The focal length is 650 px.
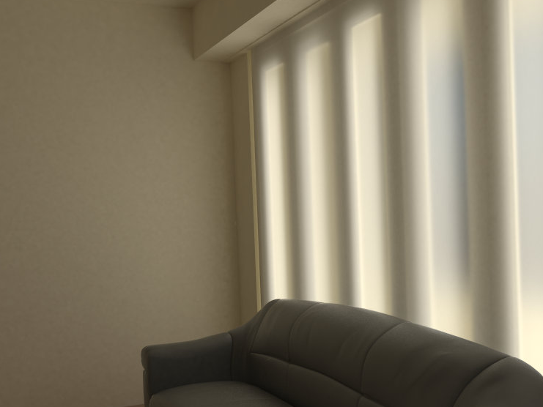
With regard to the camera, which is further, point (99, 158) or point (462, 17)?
point (99, 158)

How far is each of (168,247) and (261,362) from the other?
1.56m

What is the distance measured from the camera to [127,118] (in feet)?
15.8

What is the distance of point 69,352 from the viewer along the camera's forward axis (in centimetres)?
458

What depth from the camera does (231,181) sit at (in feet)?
16.9

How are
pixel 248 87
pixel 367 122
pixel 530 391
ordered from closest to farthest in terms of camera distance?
pixel 530 391 < pixel 367 122 < pixel 248 87

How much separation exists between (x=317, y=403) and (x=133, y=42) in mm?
3062

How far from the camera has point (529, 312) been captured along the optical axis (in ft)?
8.16

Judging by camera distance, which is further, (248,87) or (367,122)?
(248,87)

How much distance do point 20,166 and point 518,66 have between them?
3.33 metres

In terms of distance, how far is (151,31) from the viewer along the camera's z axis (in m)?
4.91

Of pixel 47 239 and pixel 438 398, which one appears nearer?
pixel 438 398

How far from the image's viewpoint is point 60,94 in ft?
15.1

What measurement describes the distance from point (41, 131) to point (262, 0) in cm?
184

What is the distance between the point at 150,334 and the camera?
190 inches

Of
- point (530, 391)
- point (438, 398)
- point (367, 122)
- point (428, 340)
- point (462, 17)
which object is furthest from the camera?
point (367, 122)

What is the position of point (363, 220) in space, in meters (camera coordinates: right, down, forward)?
(0.49, 0.09, 3.49)

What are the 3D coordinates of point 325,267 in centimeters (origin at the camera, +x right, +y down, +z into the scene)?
(32, 38, 386)

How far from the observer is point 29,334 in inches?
176

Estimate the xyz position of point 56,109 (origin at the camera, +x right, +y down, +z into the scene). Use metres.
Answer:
(-1.54, -0.67, 4.59)

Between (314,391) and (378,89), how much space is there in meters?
1.53

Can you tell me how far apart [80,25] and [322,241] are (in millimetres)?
2398

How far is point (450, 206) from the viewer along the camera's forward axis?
9.42ft
